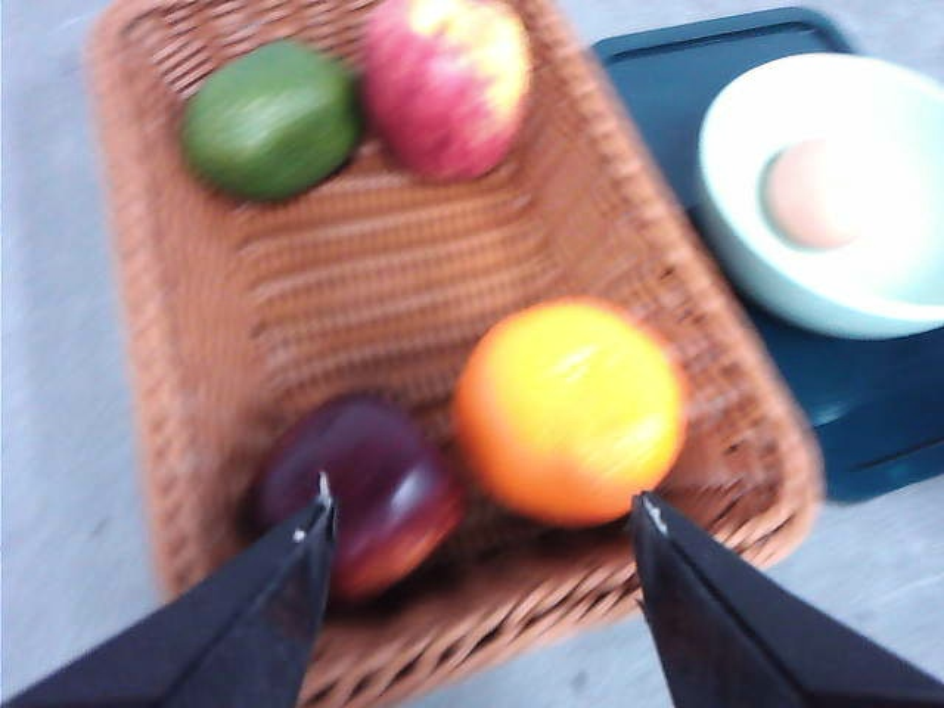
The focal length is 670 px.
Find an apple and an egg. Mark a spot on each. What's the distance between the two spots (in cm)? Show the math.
Apple: at (447, 62), depth ≈ 25.9 cm
Egg: at (837, 192), depth ≈ 33.6 cm
Offset across the image ≈ 19.2 cm
Depth offset = 33.6 - 25.9 = 7.7 cm
Straight-line distance = sqrt(offset across the image^2 + depth offset^2) = sqrt(19.2^2 + 7.7^2) = 20.7 cm
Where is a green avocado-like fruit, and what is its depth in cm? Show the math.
Position in the image: (273, 121)
Edges: (193, 167), (352, 78)
Span in the image = sqrt((352 - 193)^2 + (167 - 78)^2) = 182 px
Physical span ≈ 7.6 cm
Distance = focal length * physical span / span in the image = 670 * 7.6 / 182 = 28.0 cm
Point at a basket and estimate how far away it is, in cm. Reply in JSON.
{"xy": [369, 280], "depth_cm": 29.3}
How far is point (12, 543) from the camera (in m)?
0.245
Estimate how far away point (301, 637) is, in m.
0.105
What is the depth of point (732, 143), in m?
0.308
